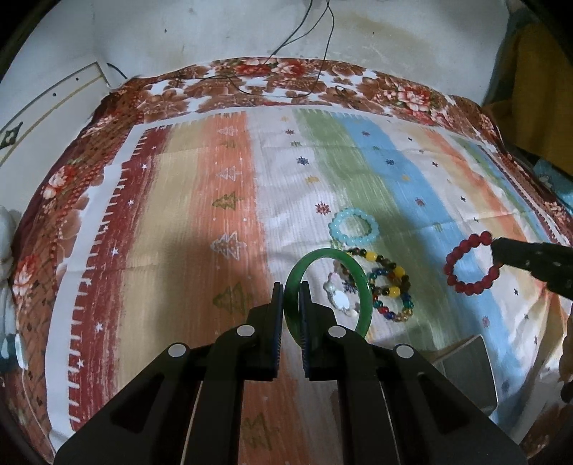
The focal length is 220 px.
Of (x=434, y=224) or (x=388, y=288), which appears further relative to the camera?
(x=434, y=224)

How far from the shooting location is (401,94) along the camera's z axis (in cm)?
68.4

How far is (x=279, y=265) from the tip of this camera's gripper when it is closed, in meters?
0.116

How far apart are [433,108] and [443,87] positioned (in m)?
0.358

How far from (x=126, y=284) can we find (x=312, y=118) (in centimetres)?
50.5

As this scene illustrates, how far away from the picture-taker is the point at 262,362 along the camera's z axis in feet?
0.220

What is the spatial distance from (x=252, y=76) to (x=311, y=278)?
0.748 m

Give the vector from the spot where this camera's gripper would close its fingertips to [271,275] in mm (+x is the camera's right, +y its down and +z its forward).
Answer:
(-20, 9, 106)

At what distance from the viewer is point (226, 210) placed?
28.6 cm

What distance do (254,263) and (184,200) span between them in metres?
0.149

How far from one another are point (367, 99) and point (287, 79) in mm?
296

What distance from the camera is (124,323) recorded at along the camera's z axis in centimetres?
17.7

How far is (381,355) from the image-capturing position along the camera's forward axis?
0.068 m

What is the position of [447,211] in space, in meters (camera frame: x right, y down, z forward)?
(0.297, -0.046, 0.335)

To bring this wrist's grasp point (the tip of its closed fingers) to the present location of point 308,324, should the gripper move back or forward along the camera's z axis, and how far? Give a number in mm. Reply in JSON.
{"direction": "back", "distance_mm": 46}

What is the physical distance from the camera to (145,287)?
0.209 meters

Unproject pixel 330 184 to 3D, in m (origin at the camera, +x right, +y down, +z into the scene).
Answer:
(0.064, -0.082, 0.338)

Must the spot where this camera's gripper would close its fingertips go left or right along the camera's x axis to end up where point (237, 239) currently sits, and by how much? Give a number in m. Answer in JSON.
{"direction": "left", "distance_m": 0.062}

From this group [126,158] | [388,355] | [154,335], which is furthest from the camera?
[126,158]

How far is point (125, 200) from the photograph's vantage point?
28.5 cm

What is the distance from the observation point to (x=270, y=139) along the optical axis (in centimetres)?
40.6

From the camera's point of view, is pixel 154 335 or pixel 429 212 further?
pixel 429 212

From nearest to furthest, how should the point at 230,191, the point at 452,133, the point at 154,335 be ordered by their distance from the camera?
the point at 154,335
the point at 230,191
the point at 452,133

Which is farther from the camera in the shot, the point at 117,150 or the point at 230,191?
the point at 117,150

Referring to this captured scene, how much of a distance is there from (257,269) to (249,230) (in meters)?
0.055

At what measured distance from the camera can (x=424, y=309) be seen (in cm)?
22.2

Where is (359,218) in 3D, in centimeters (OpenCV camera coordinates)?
(10.0, -2.6, 30.3)
